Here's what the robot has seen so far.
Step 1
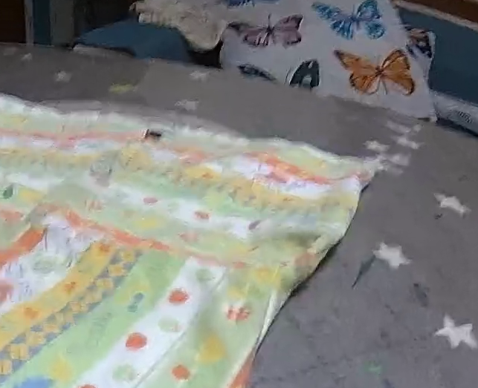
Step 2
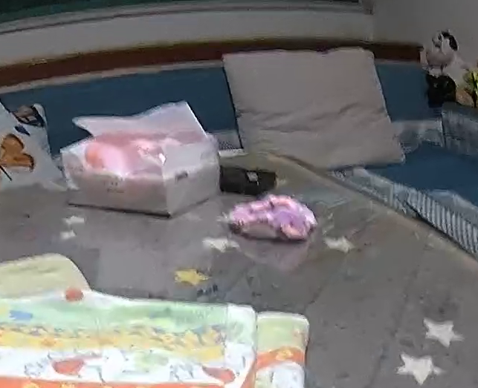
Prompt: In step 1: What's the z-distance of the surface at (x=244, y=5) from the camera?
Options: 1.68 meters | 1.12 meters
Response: 1.68 meters

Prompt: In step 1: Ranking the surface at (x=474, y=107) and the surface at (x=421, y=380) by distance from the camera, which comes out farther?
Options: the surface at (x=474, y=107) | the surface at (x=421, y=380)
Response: the surface at (x=474, y=107)

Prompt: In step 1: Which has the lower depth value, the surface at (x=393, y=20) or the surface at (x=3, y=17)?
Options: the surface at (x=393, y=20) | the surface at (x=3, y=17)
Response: the surface at (x=393, y=20)

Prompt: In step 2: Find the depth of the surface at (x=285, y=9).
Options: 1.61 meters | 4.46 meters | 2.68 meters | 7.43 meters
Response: 2.68 meters

